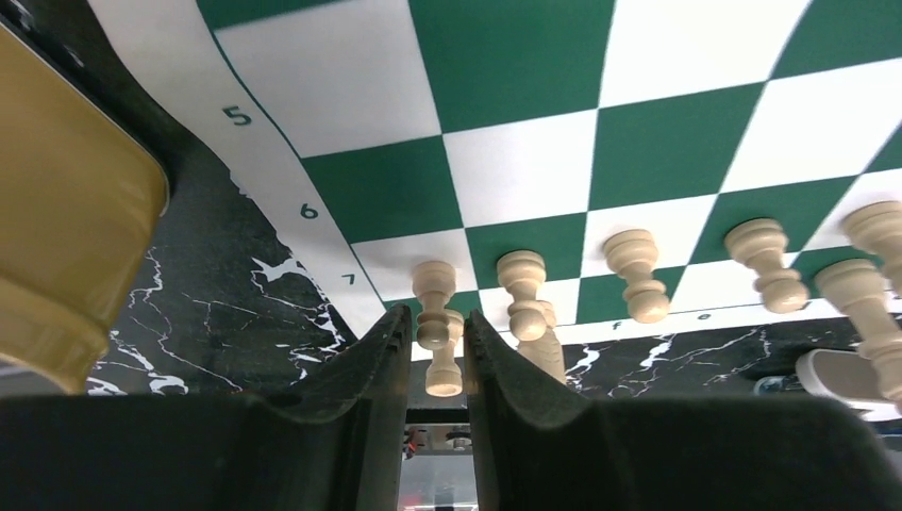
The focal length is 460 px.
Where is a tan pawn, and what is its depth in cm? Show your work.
Pixel: (756, 240)
Opposite edges: (746, 222), (791, 311)
Apparent size = √((791 − 746)² + (311 − 222)²) = 100 px
Actual size ≈ 2.9 cm
Distance = focal length × actual size ÷ apparent size = 460 × 2.9 ÷ 100 = 13.3 cm
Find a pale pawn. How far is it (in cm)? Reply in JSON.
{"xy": [872, 226], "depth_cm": 13.6}
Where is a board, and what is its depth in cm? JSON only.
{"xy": [455, 132], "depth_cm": 11.1}
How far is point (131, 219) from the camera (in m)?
0.107
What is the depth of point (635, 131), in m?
0.112
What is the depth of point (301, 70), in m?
0.096
